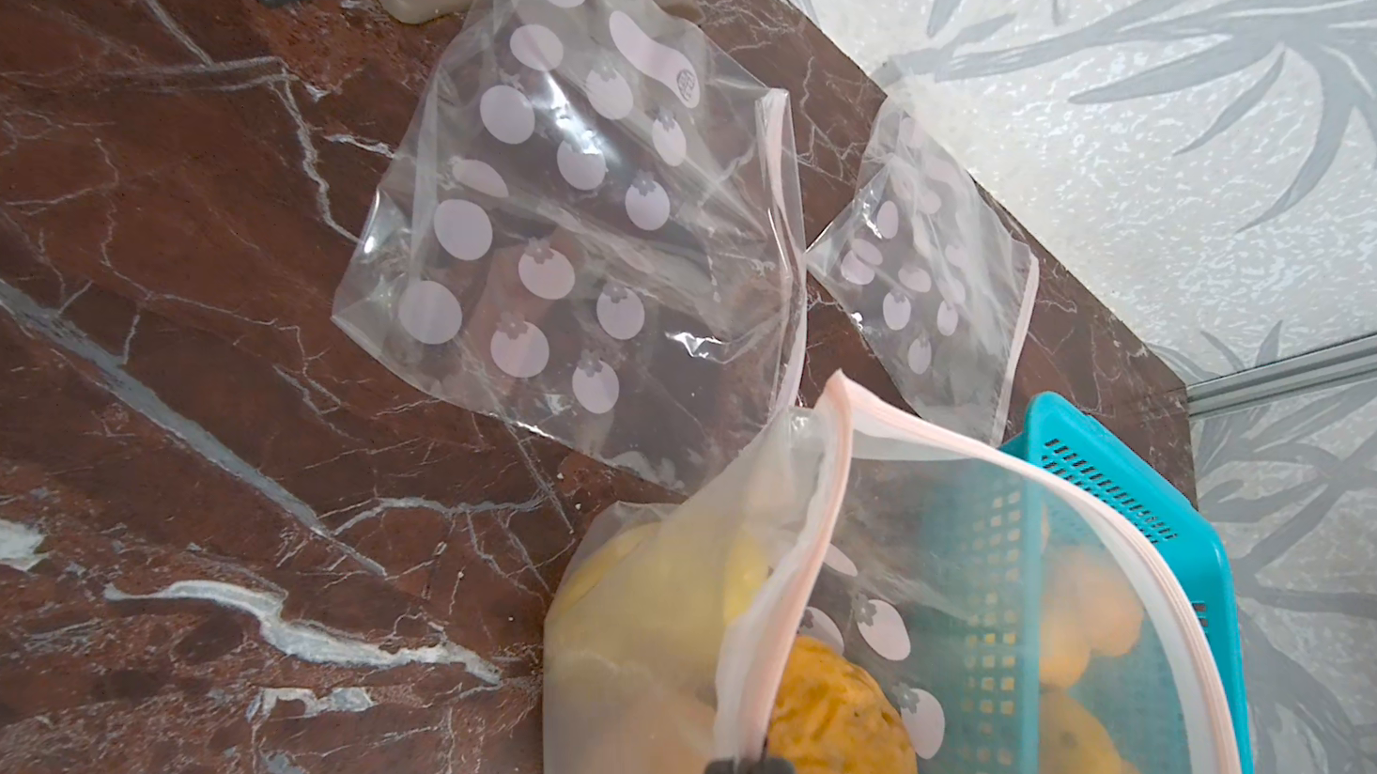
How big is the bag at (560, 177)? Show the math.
Physical size ~ 22.0 cm
Edges: (417, 110), (805, 291)
Apparent size = sqrt((805 - 417)**2 + (291 - 110)**2) = 428 px
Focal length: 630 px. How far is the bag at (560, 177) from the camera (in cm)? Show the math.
Distance from the camera = focal length * physical size / apparent size = 630 * 22.0 / 428 = 32.4 cm
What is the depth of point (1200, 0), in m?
0.459
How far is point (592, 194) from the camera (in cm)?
32.7
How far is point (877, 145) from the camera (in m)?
0.460
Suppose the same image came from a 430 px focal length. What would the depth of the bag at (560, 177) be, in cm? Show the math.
Distance from the camera = focal length * physical size / apparent size = 430 * 22.0 / 428 = 22.1 cm
